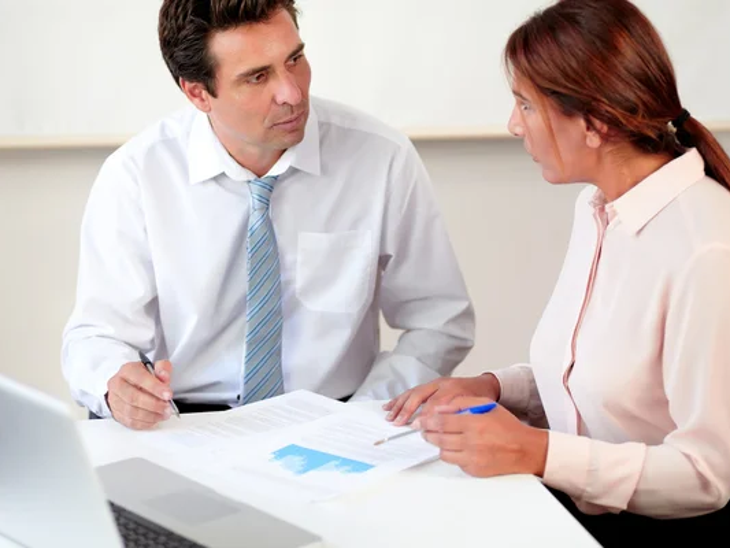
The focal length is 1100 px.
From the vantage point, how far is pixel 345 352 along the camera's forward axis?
2.16 m

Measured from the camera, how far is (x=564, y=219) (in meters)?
3.08

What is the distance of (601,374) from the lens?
4.89ft

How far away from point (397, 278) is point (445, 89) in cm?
85

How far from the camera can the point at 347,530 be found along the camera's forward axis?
1251 mm

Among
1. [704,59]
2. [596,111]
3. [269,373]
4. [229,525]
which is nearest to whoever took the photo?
[229,525]

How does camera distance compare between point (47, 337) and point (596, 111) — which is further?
point (47, 337)

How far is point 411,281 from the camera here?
2.19 metres

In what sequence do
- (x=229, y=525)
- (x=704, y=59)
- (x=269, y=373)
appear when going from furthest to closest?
(x=704, y=59) → (x=269, y=373) → (x=229, y=525)

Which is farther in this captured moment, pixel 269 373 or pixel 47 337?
pixel 47 337

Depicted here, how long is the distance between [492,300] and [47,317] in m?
1.23

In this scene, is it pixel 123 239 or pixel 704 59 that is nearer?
pixel 123 239

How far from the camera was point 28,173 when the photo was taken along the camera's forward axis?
2.95m

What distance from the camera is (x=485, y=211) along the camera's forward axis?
305cm

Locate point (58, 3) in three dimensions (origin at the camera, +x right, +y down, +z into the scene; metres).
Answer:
(-0.78, -0.69, 2.80)

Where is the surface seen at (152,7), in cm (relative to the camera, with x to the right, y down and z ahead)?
(-54, -68, 280)

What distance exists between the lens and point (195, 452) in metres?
1.50

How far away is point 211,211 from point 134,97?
0.87 metres

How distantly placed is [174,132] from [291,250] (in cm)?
33

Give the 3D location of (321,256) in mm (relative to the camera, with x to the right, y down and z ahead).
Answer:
(-84, -33, 2116)

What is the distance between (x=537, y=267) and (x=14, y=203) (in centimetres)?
145

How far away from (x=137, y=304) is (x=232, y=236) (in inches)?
8.6

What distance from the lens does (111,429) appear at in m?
1.62
